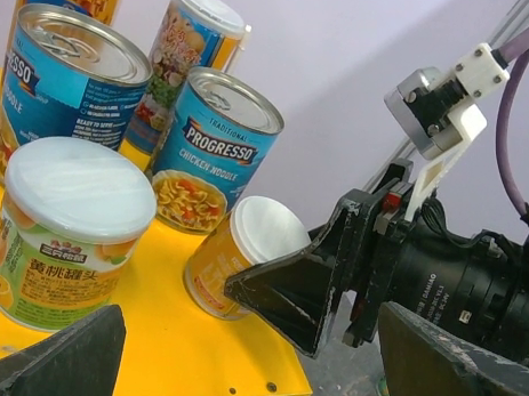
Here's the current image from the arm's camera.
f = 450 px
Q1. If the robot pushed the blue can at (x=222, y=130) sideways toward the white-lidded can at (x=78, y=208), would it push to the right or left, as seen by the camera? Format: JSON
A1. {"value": "left"}

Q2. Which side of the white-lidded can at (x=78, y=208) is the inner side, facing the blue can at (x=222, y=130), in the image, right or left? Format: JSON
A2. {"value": "right"}

